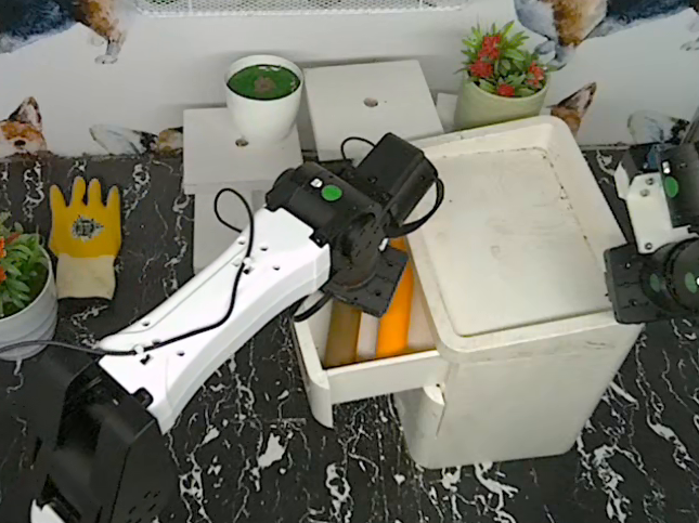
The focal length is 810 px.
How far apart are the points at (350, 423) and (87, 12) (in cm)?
63.2
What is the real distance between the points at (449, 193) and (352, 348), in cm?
19.9
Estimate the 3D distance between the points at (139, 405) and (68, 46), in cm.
73.1
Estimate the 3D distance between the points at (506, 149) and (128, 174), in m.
0.578
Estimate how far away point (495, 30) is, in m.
0.932
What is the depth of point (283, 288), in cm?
58.3
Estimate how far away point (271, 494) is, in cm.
90.5
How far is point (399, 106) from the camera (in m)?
0.975
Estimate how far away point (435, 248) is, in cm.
81.9
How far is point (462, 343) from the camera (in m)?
0.737
